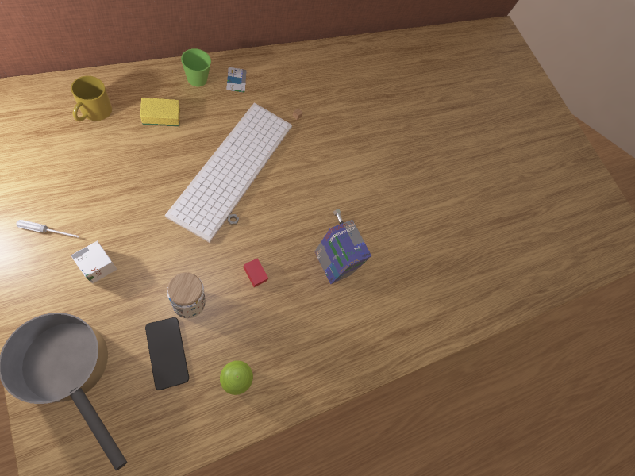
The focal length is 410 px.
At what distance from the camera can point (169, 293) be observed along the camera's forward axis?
2.768 ft

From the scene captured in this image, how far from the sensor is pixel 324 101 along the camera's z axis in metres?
1.294

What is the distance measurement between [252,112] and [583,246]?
1.115 m

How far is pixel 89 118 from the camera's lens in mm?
1091

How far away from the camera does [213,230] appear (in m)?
1.049

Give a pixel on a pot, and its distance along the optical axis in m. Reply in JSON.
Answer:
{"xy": [59, 368], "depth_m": 0.875}

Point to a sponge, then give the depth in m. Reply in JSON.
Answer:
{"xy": [160, 112], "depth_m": 1.109}

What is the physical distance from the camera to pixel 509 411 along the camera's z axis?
202.8 cm

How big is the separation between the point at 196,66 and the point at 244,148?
0.299 meters

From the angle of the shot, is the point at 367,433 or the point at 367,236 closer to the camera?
the point at 367,236

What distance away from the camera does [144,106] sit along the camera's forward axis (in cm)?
110.4

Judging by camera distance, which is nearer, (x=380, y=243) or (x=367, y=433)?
(x=380, y=243)

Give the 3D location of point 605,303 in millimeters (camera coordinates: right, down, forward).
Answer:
(1658, 377, 2390)

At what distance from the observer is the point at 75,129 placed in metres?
1.076

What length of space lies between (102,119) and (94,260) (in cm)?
41.7

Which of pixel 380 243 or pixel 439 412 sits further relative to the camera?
pixel 439 412

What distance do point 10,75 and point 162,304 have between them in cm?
75.2

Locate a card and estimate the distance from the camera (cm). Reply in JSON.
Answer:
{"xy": [236, 79], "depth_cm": 124.7}

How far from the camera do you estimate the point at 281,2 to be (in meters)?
1.210

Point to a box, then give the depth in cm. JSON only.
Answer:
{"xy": [342, 251], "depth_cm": 94.0}

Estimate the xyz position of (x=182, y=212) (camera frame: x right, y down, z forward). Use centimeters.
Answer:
(-34.1, -6.5, 104.4)
